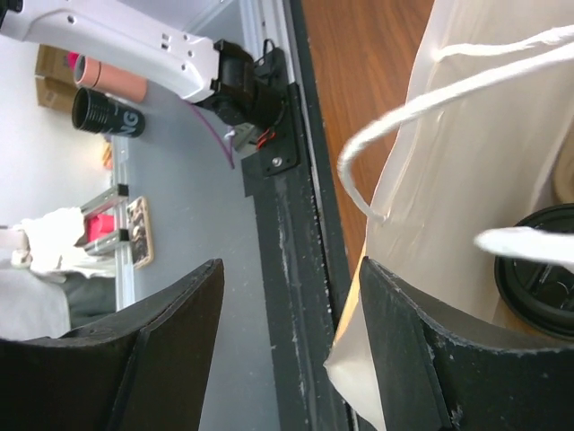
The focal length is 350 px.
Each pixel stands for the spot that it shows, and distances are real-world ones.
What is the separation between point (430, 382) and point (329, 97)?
473mm

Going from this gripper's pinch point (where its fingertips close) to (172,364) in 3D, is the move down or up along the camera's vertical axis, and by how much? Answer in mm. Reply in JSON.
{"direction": "down", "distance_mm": 18}

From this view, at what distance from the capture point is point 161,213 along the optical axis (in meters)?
0.732

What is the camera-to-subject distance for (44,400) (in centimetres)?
4.8

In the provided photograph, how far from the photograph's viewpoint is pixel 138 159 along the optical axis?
811mm

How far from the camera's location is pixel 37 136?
1.992 metres

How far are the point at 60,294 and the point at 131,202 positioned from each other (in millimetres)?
332

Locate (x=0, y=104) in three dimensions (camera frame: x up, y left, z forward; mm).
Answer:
(635, 1604, 1904)

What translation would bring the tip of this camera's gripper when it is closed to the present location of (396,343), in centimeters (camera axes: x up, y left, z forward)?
(-1.6, -3.0, -5.3)

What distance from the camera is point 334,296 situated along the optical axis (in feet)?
1.539

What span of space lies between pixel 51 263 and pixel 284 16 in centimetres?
82.3

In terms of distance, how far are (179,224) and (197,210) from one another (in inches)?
2.41

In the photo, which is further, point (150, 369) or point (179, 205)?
point (179, 205)

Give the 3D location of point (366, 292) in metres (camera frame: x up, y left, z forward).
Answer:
(-0.028, -0.028, 0.137)

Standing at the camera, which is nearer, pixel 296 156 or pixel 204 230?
pixel 296 156

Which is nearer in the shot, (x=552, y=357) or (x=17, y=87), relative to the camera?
(x=552, y=357)

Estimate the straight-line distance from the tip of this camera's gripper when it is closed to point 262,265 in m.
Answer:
0.401

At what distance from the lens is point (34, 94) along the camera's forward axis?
2.035 metres

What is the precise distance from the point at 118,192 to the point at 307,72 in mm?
537

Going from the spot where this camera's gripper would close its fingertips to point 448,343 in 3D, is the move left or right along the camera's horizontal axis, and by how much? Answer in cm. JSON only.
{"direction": "right", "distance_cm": 3.1}

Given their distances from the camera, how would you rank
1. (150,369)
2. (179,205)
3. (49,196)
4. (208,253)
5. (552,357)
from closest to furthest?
(552,357)
(150,369)
(208,253)
(179,205)
(49,196)

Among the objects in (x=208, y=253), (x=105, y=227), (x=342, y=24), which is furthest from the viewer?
(x=105, y=227)

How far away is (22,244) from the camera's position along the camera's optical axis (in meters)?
0.928

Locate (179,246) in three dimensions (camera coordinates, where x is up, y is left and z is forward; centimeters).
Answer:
(-4.9, 22.2, 68.4)

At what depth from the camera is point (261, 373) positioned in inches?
20.82

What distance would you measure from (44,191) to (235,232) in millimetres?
1871

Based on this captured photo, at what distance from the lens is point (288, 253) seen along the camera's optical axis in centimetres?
51.7
